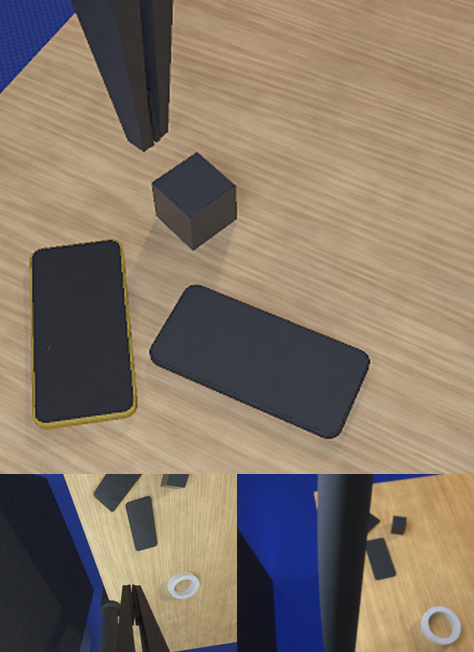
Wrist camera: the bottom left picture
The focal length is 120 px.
Point x=133, y=630 sits 23.2 inches from the camera.
Between point x=131, y=563 and the phone at x=142, y=523, the one lying at greater depth is point x=131, y=563.
The z-distance from the camera to the cube at x=174, y=481 is 10.9 inches.
The depth of point x=41, y=634 is 21.6 inches.
The distance between the lens and point x=231, y=623 is 23.0 inches.
The depth of point x=126, y=476 is 11.9 inches.
The depth of point x=38, y=571 is 24.1 inches.
